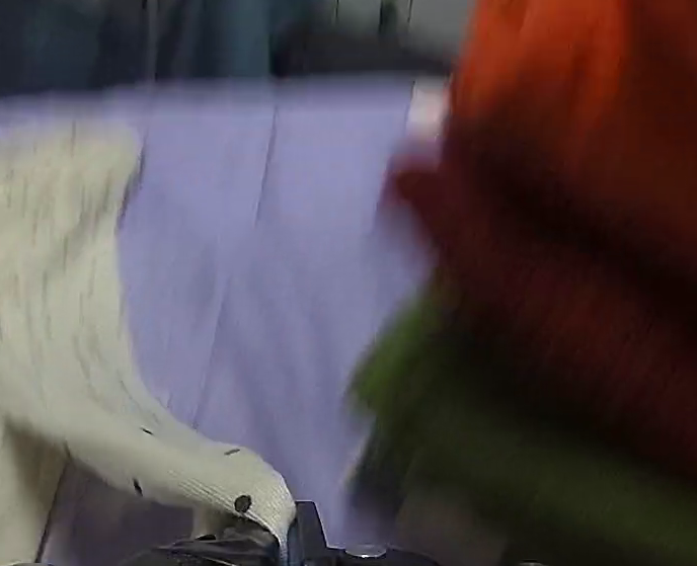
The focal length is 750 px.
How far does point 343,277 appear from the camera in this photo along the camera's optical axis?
18.78 inches

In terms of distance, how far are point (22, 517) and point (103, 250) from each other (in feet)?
0.67

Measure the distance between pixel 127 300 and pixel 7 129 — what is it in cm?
26.0

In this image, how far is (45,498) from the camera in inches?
14.04

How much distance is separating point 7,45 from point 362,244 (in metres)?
0.73

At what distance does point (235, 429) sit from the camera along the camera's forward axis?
1.325ft

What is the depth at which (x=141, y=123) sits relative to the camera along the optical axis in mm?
604

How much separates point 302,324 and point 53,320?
0.505 feet

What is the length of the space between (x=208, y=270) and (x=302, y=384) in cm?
11.4

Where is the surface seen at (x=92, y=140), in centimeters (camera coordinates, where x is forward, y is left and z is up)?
(58.2, 20.5, 11.8)

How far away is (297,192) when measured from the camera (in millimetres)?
537

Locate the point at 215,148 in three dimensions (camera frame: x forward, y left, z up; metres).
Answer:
(0.574, 0.102, 0.105)

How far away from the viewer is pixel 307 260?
0.49 m

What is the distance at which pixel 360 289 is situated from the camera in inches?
18.42

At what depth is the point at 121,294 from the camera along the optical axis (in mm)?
466

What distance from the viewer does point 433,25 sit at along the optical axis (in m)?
1.55

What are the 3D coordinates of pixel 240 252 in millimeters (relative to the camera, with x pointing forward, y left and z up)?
(499, 71, 20)

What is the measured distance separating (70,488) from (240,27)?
81.6cm
